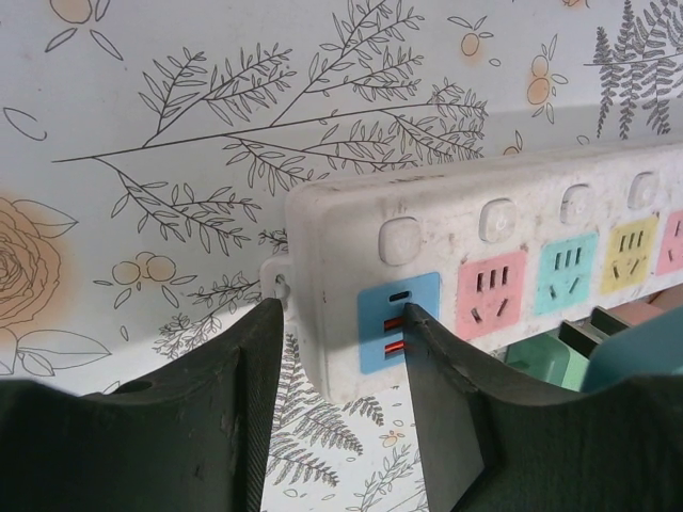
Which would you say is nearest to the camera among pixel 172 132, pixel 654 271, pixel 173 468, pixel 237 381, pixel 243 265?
pixel 173 468

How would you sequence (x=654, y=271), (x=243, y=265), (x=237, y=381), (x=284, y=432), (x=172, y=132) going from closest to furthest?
(x=237, y=381), (x=172, y=132), (x=243, y=265), (x=284, y=432), (x=654, y=271)

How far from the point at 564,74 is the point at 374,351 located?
0.490 ft

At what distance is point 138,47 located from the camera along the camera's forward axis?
118mm

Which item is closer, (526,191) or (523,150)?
(526,191)

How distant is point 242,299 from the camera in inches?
6.11

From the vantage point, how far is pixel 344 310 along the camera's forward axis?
0.454 feet

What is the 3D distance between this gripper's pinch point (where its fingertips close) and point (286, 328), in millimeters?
29

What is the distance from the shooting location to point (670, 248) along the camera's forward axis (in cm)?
20.5

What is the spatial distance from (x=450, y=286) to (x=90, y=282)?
12.2 cm

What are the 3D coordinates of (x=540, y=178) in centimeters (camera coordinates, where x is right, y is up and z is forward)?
(7.6, 2.9, 15.5)

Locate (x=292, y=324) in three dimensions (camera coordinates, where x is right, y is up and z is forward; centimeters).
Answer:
(-1.8, -2.7, 16.5)

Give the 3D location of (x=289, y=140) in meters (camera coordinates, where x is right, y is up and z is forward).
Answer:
(-0.016, 0.040, 0.144)

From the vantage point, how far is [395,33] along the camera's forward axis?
0.147 m

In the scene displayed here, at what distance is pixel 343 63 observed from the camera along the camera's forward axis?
14.3cm

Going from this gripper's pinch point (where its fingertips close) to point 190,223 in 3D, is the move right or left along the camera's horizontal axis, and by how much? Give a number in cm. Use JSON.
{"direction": "left", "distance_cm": 5.0}

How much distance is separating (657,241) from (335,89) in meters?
0.171

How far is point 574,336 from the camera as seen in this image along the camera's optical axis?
0.643 ft

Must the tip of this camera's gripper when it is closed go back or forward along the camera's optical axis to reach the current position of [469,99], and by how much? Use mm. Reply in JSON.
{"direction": "forward", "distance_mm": 19}

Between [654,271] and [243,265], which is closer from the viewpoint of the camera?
[243,265]

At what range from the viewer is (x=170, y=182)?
132 millimetres

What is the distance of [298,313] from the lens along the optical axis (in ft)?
0.504

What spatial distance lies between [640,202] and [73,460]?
8.56 inches

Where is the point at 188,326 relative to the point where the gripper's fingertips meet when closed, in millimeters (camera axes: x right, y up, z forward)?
(-55, -6, 1)

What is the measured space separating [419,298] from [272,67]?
0.092 m

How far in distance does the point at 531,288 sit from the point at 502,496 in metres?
0.126

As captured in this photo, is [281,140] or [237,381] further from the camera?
[281,140]
